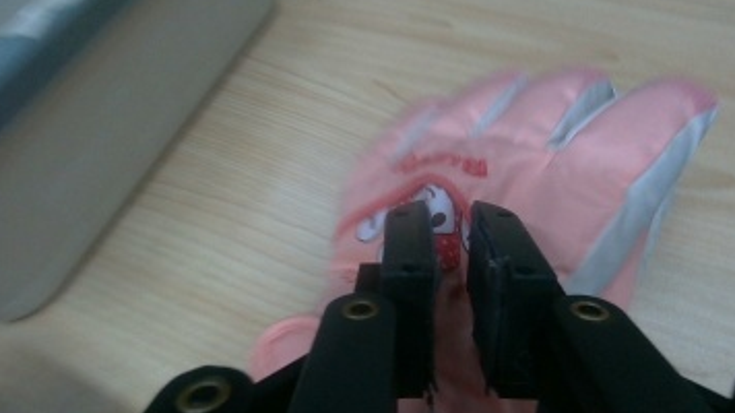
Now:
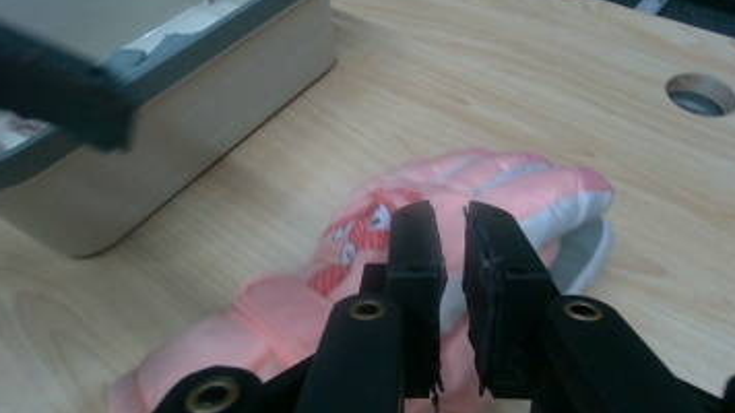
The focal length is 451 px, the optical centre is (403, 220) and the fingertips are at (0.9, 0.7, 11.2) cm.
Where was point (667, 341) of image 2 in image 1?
out of view
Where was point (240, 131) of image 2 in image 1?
[179, 116]
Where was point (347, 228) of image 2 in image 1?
[378, 220]
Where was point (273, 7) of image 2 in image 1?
out of view
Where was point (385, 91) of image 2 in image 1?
[346, 30]
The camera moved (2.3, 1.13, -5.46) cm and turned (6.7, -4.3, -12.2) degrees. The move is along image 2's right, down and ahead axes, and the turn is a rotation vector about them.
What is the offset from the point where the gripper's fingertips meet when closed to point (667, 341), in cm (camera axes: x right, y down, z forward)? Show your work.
In image 1: out of view, so can't triangulate
Depth by eye ≈ 22.8 cm
Right of the camera ≈ 13.5 cm
Down from the camera ≈ 6.2 cm
From the fingertips = (right, down, depth) - fingertips = (13.5, 6.2, 22.8) - (0.9, 0.7, 11.2) = (12.6, 5.5, 11.6) cm
If I closed now, would that point be between the fingertips? no
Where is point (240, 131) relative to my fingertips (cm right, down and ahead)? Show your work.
In image 1: (179, 116)
Lens distortion: small
Without the rotation = (179, 116) rotated by (-6.7, 4.3, 12.2) degrees = (244, 134)
Parallax in x = 244 - 240 = 4 px, too small to triangulate
Depth by eye ≈ 31.1 cm
Right of the camera = (x - centre x) × depth / focal length = (240 - 403) × 31.1 / 451 = -11.2 cm
Down from the camera = (y - centre y) × depth / focal length = (131 - 220) × 31.1 / 451 = -6.1 cm
From the fingertips = (right, down, depth) - fingertips = (-11.2, -6.1, 31.1) - (0.9, 0.7, 11.2) = (-12.1, -6.8, 19.9) cm
If I closed now, would that point be between the fingertips? no
